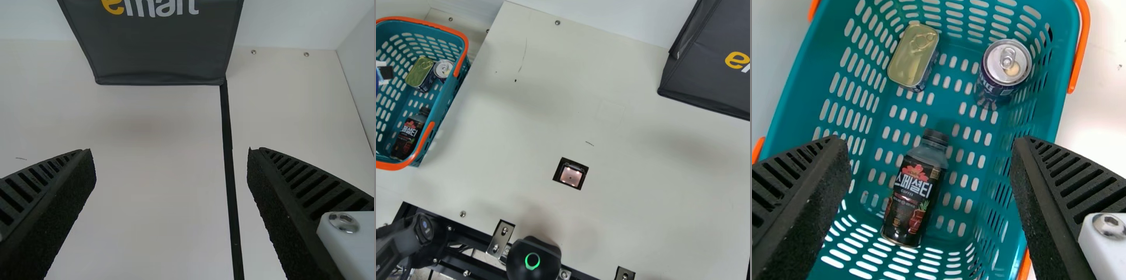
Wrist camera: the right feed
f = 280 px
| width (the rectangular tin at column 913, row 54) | 58 millimeters. |
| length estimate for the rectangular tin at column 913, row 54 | 104 millimeters. |
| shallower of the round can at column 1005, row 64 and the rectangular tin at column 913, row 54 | The round can. |
